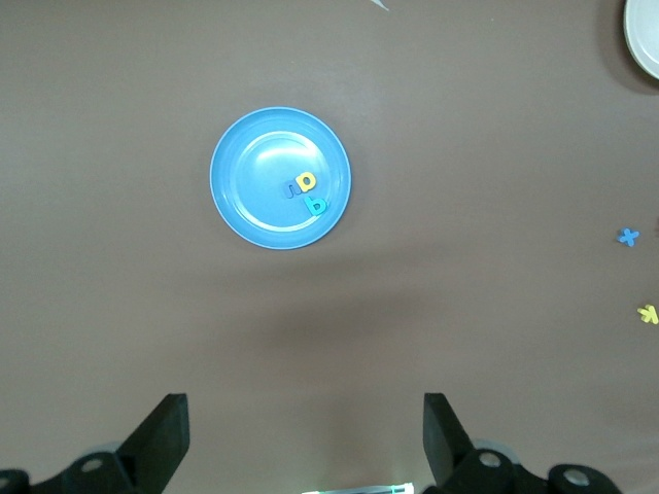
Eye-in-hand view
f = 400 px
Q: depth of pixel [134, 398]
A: I'd say 638 mm.
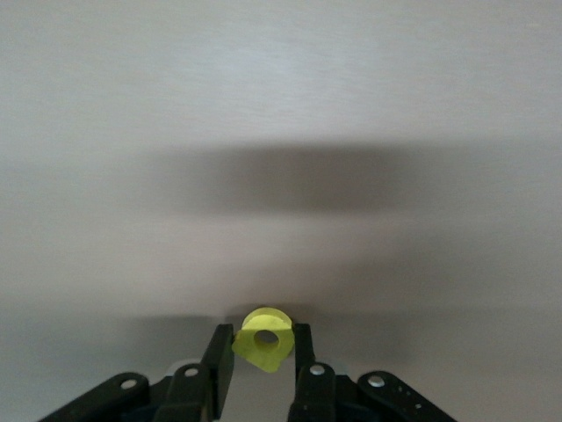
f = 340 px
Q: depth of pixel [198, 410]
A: I'd say 90 mm.
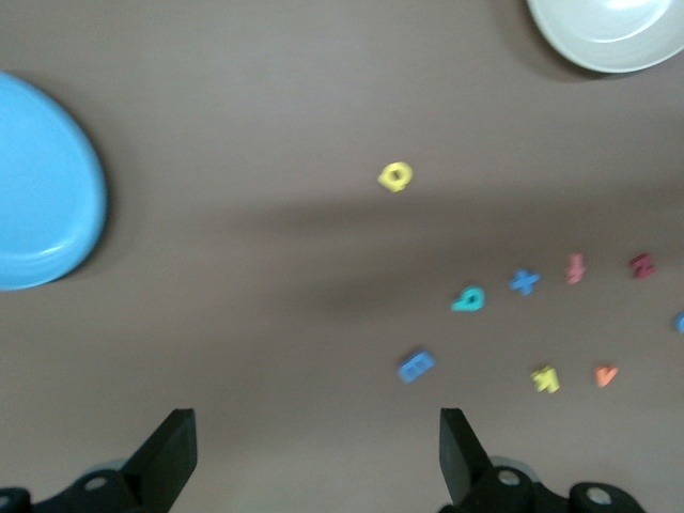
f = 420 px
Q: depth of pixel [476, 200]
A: I'd say 433 mm.
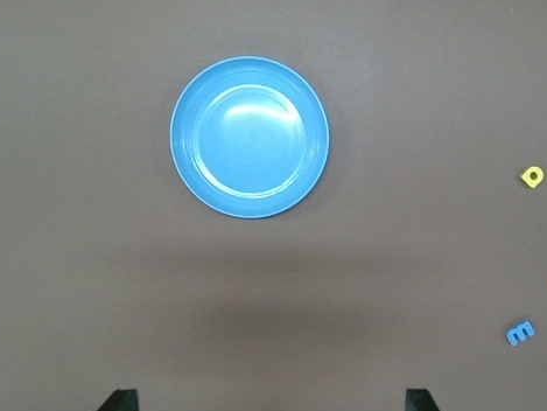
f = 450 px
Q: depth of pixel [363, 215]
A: I'd say 595 mm.
